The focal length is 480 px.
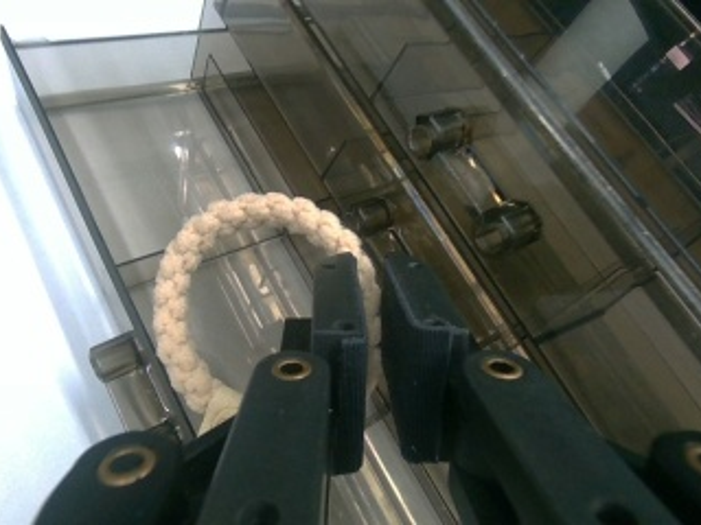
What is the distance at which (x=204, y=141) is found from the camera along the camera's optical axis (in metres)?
0.181

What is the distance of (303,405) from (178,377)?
39 mm

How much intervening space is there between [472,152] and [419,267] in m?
0.029

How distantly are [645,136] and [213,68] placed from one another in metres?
0.165

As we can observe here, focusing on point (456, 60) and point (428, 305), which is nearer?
point (428, 305)

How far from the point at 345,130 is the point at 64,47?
0.297 feet

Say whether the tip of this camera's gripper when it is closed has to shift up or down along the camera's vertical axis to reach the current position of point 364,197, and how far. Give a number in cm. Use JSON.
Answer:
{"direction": "up", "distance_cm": 2.5}

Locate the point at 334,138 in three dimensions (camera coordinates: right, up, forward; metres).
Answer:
(-0.005, 0.036, 0.138)

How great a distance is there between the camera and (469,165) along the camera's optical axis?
104 mm

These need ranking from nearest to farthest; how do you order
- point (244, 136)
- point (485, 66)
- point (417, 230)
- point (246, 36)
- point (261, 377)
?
point (261, 377) → point (485, 66) → point (417, 230) → point (246, 36) → point (244, 136)

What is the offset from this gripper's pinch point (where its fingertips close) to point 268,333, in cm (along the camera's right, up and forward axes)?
(-2.8, -1.7, 4.2)

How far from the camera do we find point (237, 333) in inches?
5.95

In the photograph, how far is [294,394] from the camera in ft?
0.200

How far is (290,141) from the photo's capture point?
0.156m

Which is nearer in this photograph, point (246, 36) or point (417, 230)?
point (417, 230)

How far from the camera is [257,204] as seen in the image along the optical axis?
0.095 metres

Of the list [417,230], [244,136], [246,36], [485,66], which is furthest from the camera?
[244,136]

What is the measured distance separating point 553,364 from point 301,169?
0.310ft

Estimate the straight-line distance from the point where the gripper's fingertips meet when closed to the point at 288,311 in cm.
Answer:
5.4

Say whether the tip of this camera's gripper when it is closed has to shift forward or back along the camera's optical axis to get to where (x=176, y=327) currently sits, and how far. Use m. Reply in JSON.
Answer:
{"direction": "back", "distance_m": 0.023}

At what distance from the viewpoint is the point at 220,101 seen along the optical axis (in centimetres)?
18.4

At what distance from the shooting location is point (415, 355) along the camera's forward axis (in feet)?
0.240

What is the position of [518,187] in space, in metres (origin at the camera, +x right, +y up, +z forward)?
(0.034, 0.015, 0.099)

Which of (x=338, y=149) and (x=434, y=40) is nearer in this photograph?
(x=434, y=40)

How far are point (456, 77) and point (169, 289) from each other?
7.4cm

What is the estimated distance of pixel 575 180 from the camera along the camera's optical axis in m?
0.090

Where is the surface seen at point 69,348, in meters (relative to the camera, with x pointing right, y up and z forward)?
(-0.080, -0.025, 0.129)
